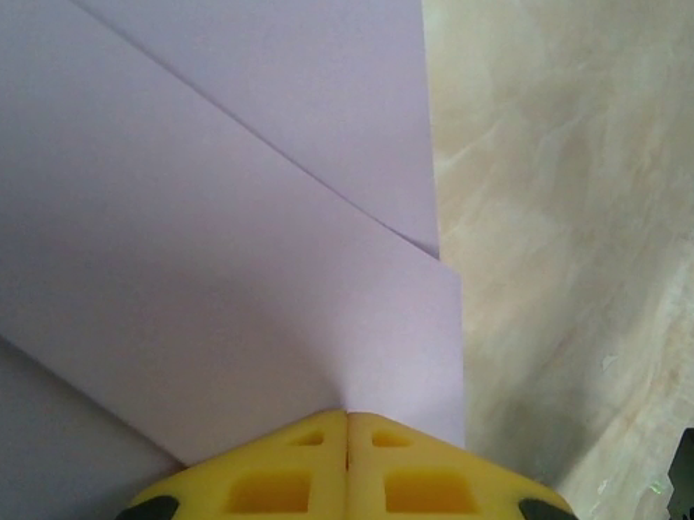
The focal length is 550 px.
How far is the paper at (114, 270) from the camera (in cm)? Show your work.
True span ≈ 3.4 cm
Endpoints: (46, 367), (225, 115)
Apparent span = √((225 - 46)² + (367 - 115)²) = 309 px
Distance = focal length · true span / apparent span = 550 · 3.4 / 309 = 6.1 cm
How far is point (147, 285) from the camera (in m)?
0.064
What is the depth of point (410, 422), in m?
0.111
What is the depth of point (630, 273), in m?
0.189
